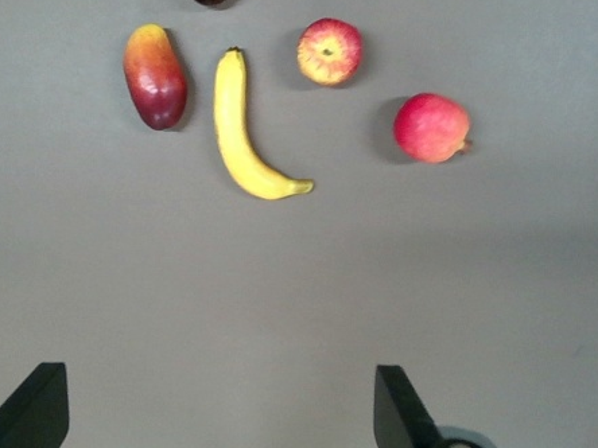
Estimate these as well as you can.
Looking at the apple near (331, 42), how wide is it (inches)? Leave out the unit. 2.7
How far into the scene is the apple near (331, 42), counting from the camera (inches)? Leave out the unit. 21.7
Compute the depth of the banana in camera coordinates. Report lengths in inches. Leave out the unit. 24.3
